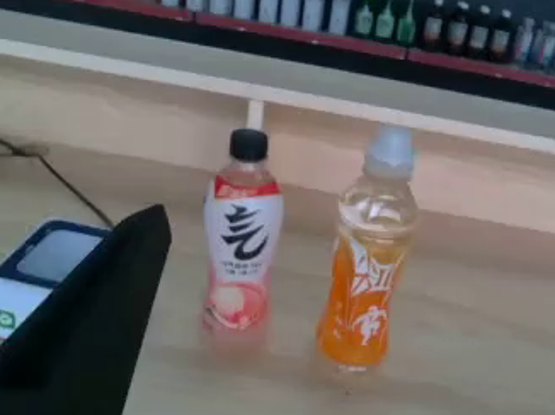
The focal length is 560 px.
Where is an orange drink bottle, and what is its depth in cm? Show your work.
Pixel: (368, 255)
Edge pixels: (336, 241), (406, 255)
Apparent size = sqrt((406 - 336)^2 + (255 - 241)^2) = 71 px
Real size: about 5.4 cm
Depth = focal length * real size / apparent size = 560 * 5.4 / 71 = 42.6 cm
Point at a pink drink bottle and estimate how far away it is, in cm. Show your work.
Pixel: (242, 238)
Edge pixels: (206, 230), (280, 230)
Apparent size = 280 - 206 = 74 px
Real size: about 5.5 cm
Depth = focal length * real size / apparent size = 560 * 5.5 / 74 = 41.6 cm
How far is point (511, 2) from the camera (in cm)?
210.8
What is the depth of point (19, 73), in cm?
77.7
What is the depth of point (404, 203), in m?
0.41
